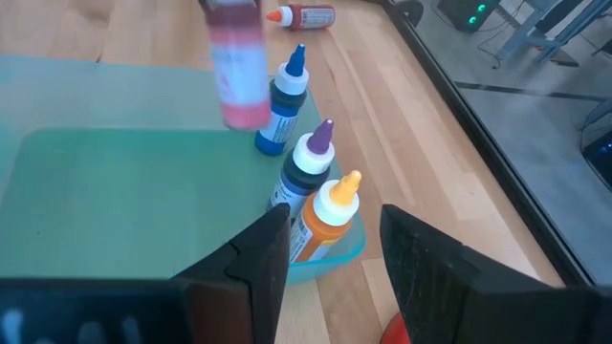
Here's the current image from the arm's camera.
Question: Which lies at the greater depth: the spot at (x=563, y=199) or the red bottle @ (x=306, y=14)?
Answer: In terms of distance to the camera, between the spot at (x=563, y=199) and the red bottle @ (x=306, y=14) the larger belongs to the spot at (x=563, y=199).

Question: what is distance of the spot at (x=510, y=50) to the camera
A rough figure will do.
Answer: The range from the camera to the spot at (x=510, y=50) is 2714mm.

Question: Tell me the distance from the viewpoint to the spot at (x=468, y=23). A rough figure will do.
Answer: In this image, the depth of the spot at (x=468, y=23) is roughly 2881mm.

